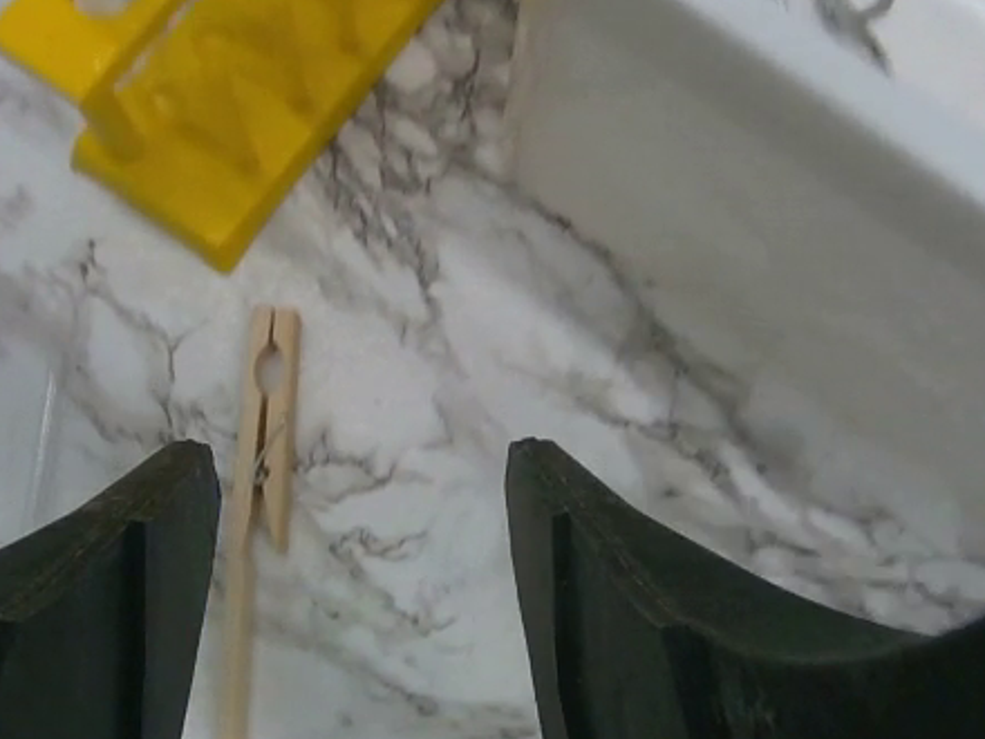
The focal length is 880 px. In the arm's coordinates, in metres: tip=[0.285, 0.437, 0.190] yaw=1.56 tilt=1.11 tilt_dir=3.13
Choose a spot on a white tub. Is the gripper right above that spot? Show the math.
White tub: pixel (880, 247)
Where the gripper would land: (380, 519)
Error right in the image ≈ 0.123 m
Error up in the image ≈ 0.056 m
Image right, in the arm's axes = (cos(yaw), sin(yaw)) = (cos(1.56), sin(1.56)) = (0.011, 1.000)
Image up, in the arm's axes = (-sin(yaw), cos(yaw)) = (-1.000, 0.011)
Move = error right × image right + error up × image up = 0.123 × (0.011, 1.000) + 0.056 × (-1.000, 0.011) = (-0.055, 0.124) m
New position = tip + move = (0.285, 0.437) + (-0.055, 0.124) = (0.230, 0.561) m
Distance to move = √((-0.055)² + 0.124²) = 0.136 m
Lined up (within 0.02 m)? 0.136 ≥ 0.02, so no
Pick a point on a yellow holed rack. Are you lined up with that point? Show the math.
Yellow holed rack: pixel (260, 27)
Where the gripper would land: (380, 519)
Error right in the image ≈ -0.046 m
Error up in the image ≈ 0.188 m
Image right, in the arm's axes = (cos(yaw), sin(yaw)) = (cos(1.56), sin(1.56)) = (0.011, 1.000)
Image up, in the arm's axes = (-sin(yaw), cos(yaw)) = (-1.000, 0.011)
Move = error right × image right + error up × image up = -0.046 × (0.011, 1.000) + 0.188 × (-1.000, 0.011) = (-0.189, -0.044) m
New position = tip + move = (0.285, 0.437) + (-0.189, -0.044) = (0.096, 0.393) m
Distance to move = √((-0.189)² + (-0.044)²) = 0.194 m
Lined up (within 0.02 m)? 0.194 ≥ 0.02, so no
